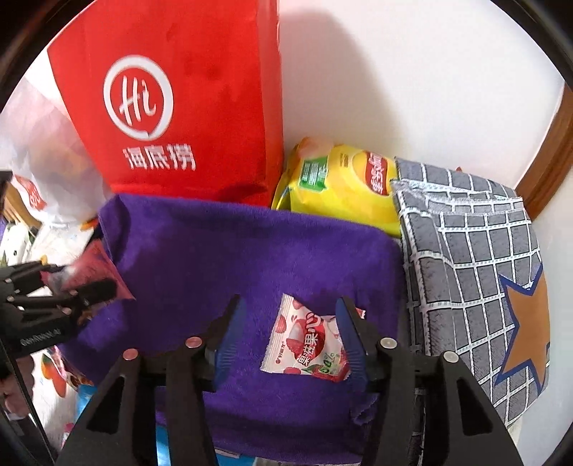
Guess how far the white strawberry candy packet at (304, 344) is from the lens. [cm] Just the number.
15.4

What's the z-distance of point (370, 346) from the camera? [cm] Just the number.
7.5

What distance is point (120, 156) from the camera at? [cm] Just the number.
17.0

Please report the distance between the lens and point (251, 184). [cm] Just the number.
19.1

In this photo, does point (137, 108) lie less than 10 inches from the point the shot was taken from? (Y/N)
Y

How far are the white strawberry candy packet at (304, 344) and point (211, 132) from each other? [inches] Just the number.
6.9

